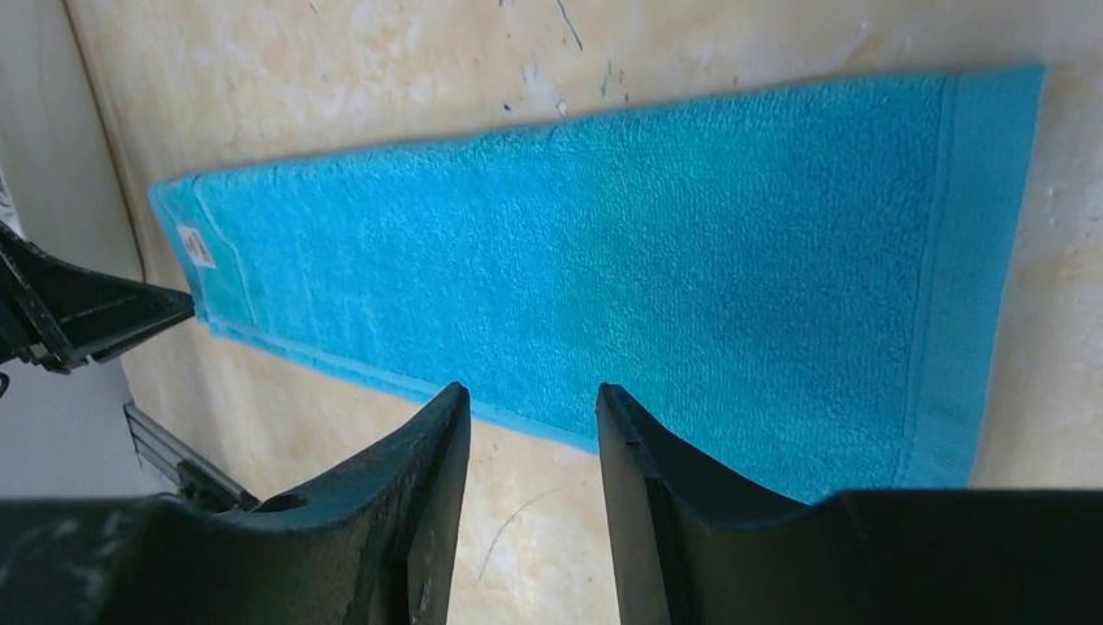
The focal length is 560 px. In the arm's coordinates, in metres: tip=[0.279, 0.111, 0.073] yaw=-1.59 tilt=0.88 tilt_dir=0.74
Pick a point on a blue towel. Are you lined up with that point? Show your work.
Blue towel: pixel (732, 253)
Going straight down, the gripper lands at: (643, 343)
Error right in the image: about 0.028 m
Error up in the image: about 0.034 m
Image right, in the arm's axes = (cos(yaw), sin(yaw)) = (cos(-1.59), sin(-1.59)) = (-0.019, -1.000)
Image up, in the arm's axes = (-sin(yaw), cos(yaw)) = (1.000, -0.019)
Move = error right * image right + error up * image up = 0.028 * (-0.019, -1.000) + 0.034 * (1.000, -0.019) = (0.033, -0.029) m
New position = tip + move = (0.279, 0.111) + (0.033, -0.029) = (0.312, 0.082) m
Length of the move = sqrt(0.033^2 + (-0.029)^2) = 0.044 m
Lined up (within 0.02 m)? 0.044 >= 0.02, so no
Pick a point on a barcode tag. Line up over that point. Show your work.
Barcode tag: pixel (200, 257)
Going straight down, the gripper lands at: (643, 343)
Error right in the image: about -0.368 m
Error up in the image: about -0.011 m, after correcting for the viewing angle (in raw pixels, the point is above the landing spot)
Image right, in the arm's axes = (cos(yaw), sin(yaw)) = (cos(-1.59), sin(-1.59)) = (-0.019, -1.000)
Image up, in the arm's axes = (-sin(yaw), cos(yaw)) = (1.000, -0.019)
Move = error right * image right + error up * image up = -0.368 * (-0.019, -1.000) + (-0.011) * (1.000, -0.019) = (-0.004, 0.368) m
New position = tip + move = (0.279, 0.111) + (-0.004, 0.368) = (0.275, 0.479) m
Length of the move = sqrt((-0.004)^2 + 0.368^2) = 0.368 m
Lined up to begin with (within 0.02 m)? 0.368 >= 0.02, so no
